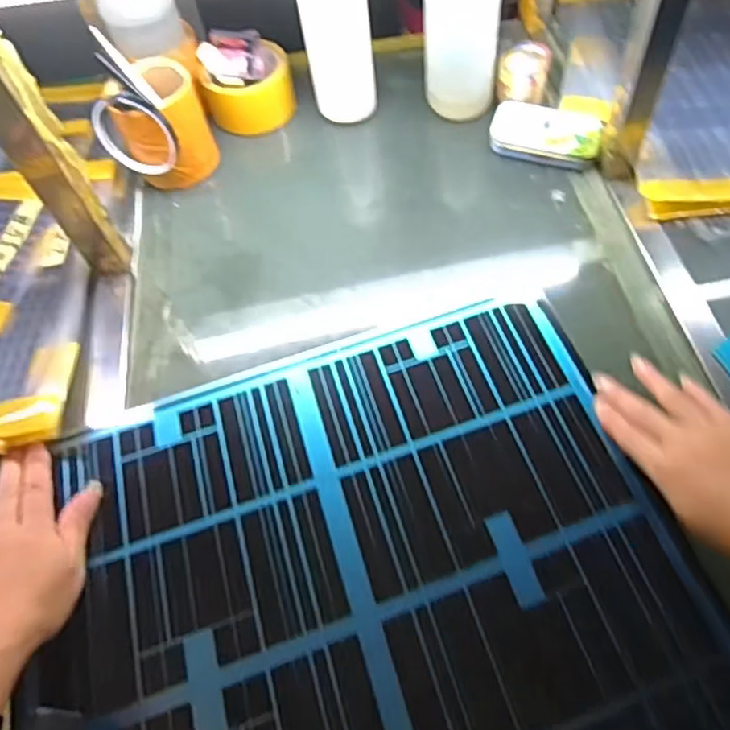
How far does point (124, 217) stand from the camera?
0.664 m

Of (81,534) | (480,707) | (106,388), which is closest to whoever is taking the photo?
(480,707)

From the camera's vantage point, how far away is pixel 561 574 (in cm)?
46.0

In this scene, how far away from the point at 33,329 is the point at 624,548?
1.663 ft

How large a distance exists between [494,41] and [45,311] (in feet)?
1.624

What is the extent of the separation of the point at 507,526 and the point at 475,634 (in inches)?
2.87

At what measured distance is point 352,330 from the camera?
22.38 inches

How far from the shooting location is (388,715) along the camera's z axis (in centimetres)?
43.7

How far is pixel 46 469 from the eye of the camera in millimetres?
524

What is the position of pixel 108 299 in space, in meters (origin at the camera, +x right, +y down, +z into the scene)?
(-0.236, -0.066, 0.611)

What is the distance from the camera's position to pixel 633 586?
45.3cm

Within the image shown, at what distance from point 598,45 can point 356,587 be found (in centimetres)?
63.2

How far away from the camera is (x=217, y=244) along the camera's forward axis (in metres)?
0.636

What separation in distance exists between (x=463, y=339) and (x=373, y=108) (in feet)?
1.009

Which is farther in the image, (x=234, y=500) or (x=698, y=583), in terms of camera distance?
(x=234, y=500)

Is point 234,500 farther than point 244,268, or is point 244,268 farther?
point 244,268

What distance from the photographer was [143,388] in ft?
1.858

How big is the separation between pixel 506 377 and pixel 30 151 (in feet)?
1.336

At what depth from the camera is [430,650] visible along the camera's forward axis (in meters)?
0.450

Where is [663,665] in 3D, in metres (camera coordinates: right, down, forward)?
(0.192, 0.187, 0.429)

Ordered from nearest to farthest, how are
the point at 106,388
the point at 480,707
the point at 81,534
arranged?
1. the point at 480,707
2. the point at 81,534
3. the point at 106,388

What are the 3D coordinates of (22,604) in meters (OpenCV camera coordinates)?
(-0.200, 0.136, 0.423)

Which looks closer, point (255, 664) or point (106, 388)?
point (255, 664)
